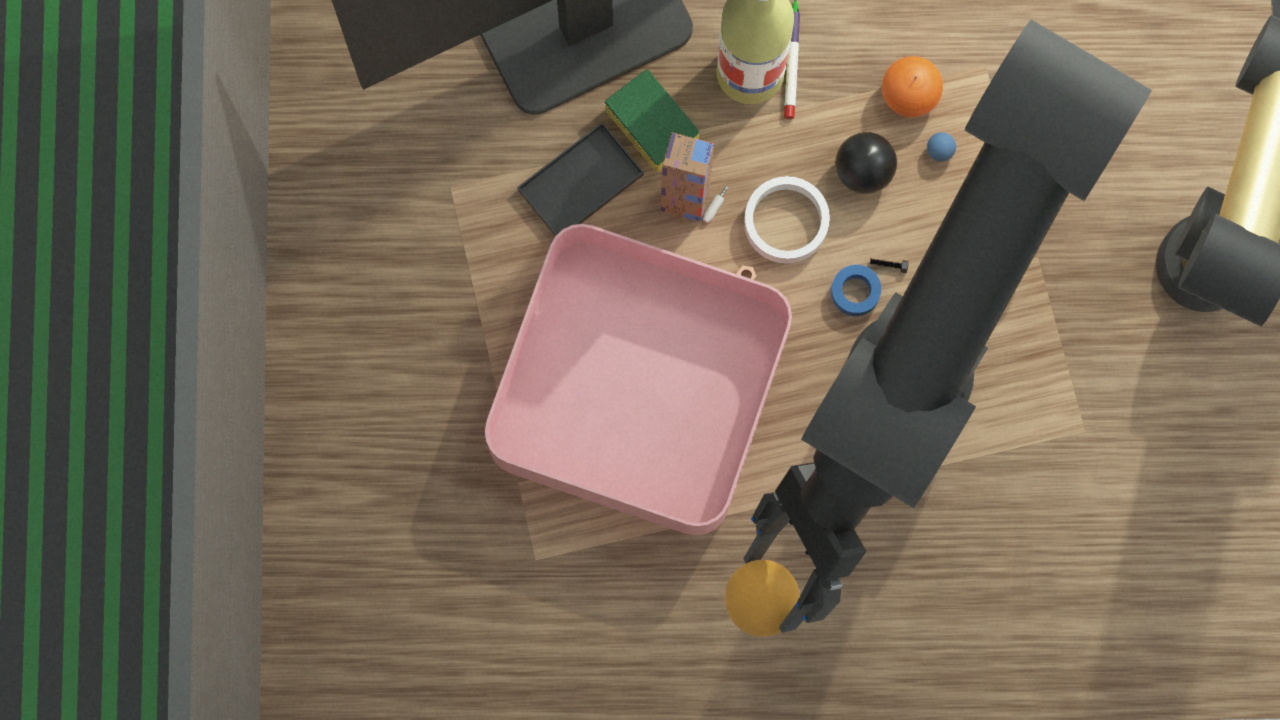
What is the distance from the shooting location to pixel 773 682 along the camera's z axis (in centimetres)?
284.1

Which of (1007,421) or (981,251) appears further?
(1007,421)

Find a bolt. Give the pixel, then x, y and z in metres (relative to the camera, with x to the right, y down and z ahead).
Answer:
(891, 264), at (0.277, -0.105, 2.922)

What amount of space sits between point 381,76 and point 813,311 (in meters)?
0.536

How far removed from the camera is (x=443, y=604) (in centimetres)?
285.7

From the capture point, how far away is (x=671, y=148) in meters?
2.758

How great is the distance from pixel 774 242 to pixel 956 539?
38.3 centimetres

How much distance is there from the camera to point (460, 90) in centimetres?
296.9

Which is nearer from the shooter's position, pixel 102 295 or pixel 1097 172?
pixel 1097 172

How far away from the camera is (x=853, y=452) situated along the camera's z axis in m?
2.267

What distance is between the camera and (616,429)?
9.485ft

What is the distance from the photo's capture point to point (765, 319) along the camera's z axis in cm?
291.5

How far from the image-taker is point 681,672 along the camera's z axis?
2.843 metres

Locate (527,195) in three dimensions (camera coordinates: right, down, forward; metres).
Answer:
(-0.125, -0.182, 2.942)

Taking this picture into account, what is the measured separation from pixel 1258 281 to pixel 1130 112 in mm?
480

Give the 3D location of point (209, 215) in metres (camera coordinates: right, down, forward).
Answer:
(-0.410, -0.138, 2.532)

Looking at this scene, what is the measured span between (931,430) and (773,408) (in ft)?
2.163

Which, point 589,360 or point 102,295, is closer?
point 589,360
